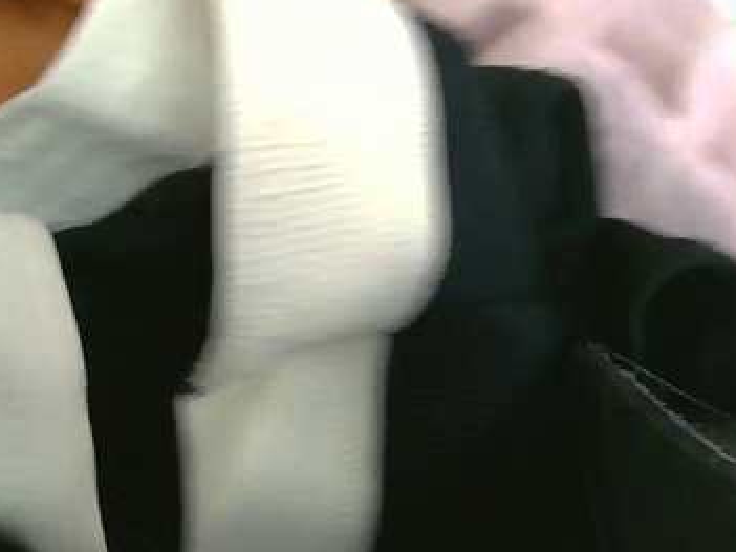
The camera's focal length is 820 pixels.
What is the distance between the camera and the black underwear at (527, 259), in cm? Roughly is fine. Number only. 11
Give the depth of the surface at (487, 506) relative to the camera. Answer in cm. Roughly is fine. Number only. 11
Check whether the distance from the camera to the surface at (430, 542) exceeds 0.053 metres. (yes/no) Yes
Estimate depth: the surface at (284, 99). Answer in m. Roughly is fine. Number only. 0.09
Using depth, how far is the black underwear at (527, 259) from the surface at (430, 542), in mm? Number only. 38
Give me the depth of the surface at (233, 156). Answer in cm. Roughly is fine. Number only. 8
